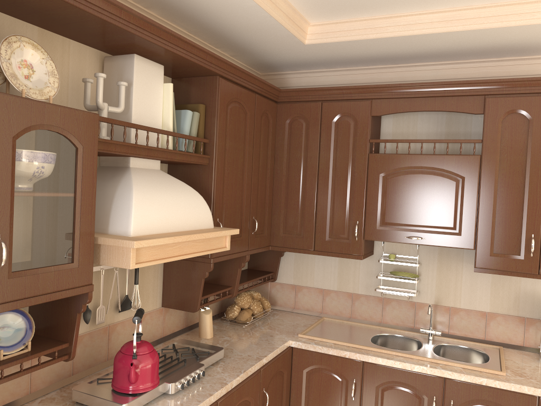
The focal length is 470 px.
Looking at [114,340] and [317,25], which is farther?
[317,25]

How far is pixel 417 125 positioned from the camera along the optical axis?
293 cm

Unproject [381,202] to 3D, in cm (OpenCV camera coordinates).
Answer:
(65, 0, 273)

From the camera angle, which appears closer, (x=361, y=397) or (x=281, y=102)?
(x=361, y=397)

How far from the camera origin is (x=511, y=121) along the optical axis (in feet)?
8.03

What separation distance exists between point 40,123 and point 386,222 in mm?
1915

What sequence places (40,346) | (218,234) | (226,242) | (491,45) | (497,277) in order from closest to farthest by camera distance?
1. (40,346)
2. (218,234)
3. (226,242)
4. (491,45)
5. (497,277)

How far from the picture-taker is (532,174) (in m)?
2.40

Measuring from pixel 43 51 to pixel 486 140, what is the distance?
2.13 meters

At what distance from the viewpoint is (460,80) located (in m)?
2.81

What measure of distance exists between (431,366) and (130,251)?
161 centimetres

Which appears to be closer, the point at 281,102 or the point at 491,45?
the point at 491,45

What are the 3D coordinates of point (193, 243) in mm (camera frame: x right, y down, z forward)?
(-333, 174, 2018)

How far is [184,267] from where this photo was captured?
2452mm

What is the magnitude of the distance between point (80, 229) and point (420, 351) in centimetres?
189

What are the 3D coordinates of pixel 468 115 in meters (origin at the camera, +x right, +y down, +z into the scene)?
(1.19, -0.52, 2.80)

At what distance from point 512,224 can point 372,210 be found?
73cm

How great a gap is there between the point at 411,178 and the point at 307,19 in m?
1.05

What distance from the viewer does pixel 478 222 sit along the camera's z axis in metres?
2.51

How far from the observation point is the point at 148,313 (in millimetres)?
2402

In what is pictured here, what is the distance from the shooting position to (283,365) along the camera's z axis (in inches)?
100

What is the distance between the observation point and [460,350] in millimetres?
2695

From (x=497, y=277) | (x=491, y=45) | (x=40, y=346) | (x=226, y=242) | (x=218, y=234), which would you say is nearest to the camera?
(x=40, y=346)
